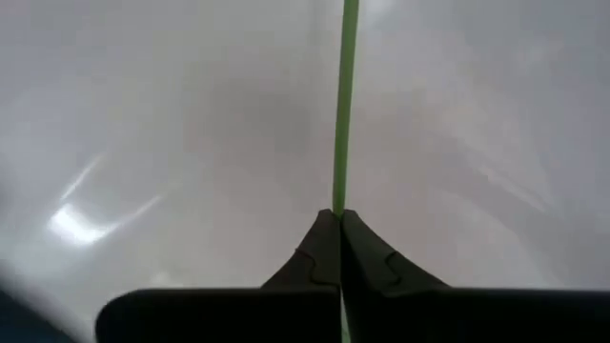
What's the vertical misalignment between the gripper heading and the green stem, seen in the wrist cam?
up: 2.4 inches

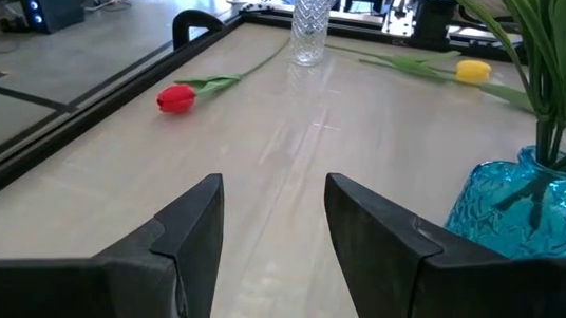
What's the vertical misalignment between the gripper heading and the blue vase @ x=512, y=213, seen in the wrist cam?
down: 2.3 inches

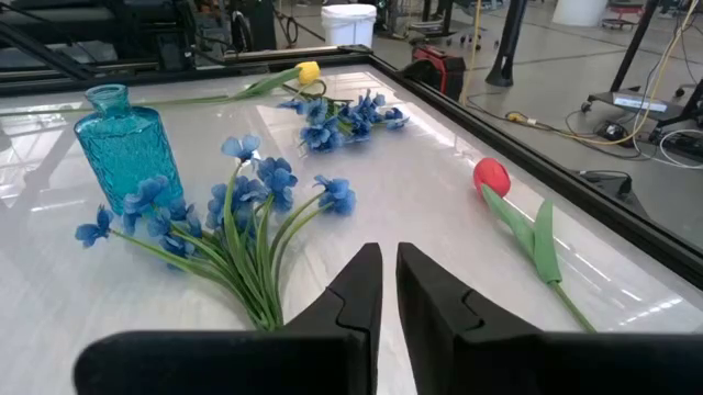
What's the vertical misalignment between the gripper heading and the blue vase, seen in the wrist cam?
up: 0.3 inches

